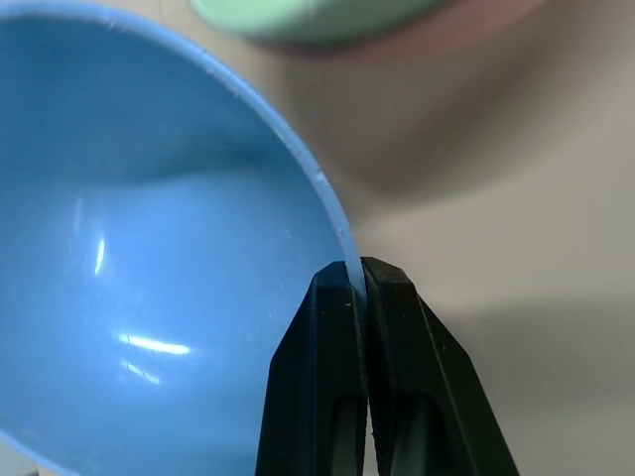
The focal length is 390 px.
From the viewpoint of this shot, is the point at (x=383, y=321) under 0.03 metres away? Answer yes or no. no
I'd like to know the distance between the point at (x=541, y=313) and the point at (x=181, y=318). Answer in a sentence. That's roughly 0.125 metres.
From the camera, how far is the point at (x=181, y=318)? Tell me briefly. Looks like 0.142 metres.
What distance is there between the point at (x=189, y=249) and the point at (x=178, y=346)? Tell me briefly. Approximately 0.039 metres.
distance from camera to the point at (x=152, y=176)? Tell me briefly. 0.128 metres from the camera.
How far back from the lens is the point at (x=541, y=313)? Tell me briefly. About 0.131 metres from the camera.
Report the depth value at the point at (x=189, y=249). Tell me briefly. About 0.134 metres.
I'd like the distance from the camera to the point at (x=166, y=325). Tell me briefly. 0.144 metres.
